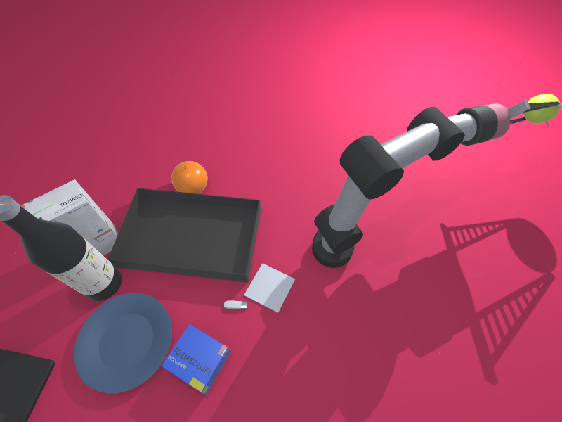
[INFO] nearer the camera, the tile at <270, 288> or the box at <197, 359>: box
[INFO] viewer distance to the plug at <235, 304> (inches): 26.2
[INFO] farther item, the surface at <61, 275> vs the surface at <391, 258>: surface at <391, 258>
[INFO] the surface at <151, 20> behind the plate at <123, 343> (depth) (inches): 22.7
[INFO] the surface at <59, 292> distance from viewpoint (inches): 27.1
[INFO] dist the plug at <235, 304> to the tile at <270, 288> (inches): 3.0
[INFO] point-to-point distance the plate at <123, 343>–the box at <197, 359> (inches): 6.3
